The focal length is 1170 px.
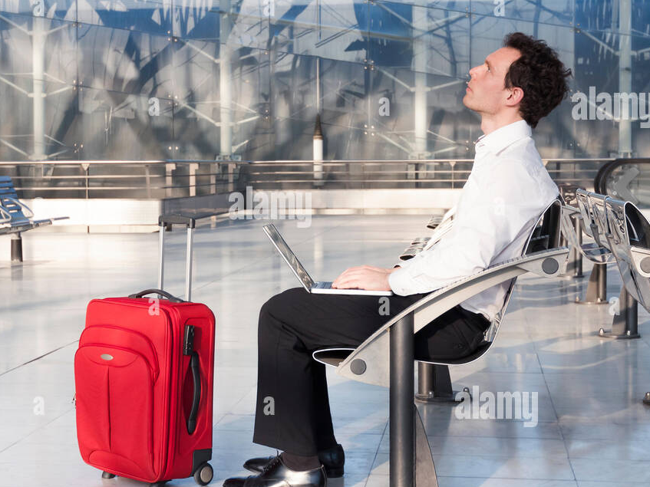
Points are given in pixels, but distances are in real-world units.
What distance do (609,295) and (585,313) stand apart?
90 cm

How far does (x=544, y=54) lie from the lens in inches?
127

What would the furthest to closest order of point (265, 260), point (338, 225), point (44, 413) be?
point (338, 225), point (265, 260), point (44, 413)

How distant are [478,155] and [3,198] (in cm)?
900

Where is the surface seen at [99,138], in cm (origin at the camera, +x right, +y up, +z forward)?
(-527, 246, 2711)

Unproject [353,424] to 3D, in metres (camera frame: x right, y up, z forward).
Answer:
(0.10, -0.65, 4.22)

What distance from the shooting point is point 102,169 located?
26214 millimetres

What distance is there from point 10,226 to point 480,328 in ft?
25.3

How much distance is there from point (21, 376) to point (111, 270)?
502 centimetres

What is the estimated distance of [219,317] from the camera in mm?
6998

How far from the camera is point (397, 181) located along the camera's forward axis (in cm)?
2394

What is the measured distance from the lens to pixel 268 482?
3.21 metres

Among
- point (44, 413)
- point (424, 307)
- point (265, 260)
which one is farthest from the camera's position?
point (265, 260)

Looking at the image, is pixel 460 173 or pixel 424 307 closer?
pixel 424 307

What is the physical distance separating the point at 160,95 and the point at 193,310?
24262 millimetres

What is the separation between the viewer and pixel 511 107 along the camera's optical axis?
10.5 ft

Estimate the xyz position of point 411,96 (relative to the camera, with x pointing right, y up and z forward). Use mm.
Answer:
(1983, 3376, 26903)

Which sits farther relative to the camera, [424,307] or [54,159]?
[54,159]

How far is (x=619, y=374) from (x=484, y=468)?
179 cm

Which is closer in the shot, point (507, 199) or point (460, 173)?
point (507, 199)

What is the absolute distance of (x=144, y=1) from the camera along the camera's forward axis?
1062 inches

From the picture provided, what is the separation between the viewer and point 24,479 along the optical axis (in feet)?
11.2

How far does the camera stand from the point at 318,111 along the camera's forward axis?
1061 inches
